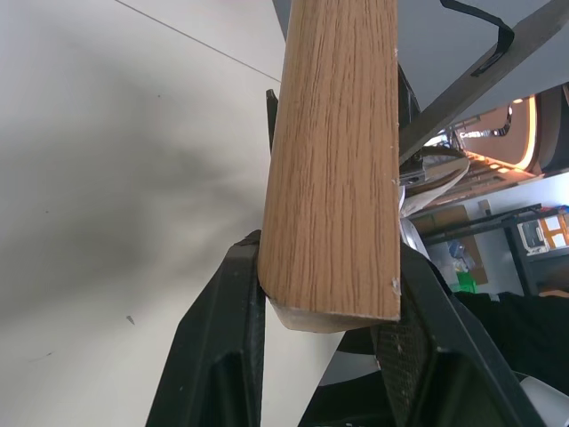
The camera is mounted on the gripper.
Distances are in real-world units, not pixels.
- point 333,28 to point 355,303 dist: 3 inches
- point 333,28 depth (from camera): 4 inches
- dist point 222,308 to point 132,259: 7 inches
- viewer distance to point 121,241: 9 inches
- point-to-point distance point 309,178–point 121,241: 8 inches
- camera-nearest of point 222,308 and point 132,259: point 222,308
